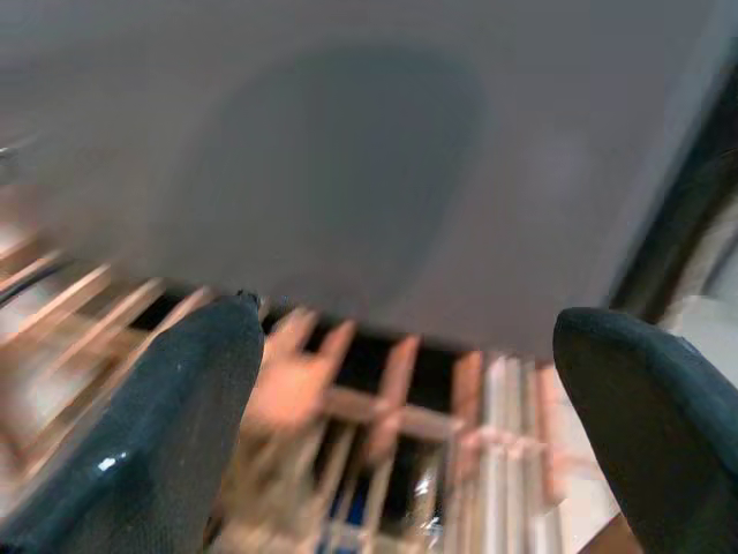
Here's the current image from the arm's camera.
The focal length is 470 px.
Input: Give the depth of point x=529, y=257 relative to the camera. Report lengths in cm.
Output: I'd say 24.3 centimetres.
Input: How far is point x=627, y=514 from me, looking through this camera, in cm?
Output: It's roughly 7.7 centimetres from the lens.
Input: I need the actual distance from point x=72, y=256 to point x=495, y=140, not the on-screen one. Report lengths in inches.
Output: About 10.8 inches, straight-line.
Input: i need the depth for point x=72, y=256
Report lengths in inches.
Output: Estimated at 12.0 inches.
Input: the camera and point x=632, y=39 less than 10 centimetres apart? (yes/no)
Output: no
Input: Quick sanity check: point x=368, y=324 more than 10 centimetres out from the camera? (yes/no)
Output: yes
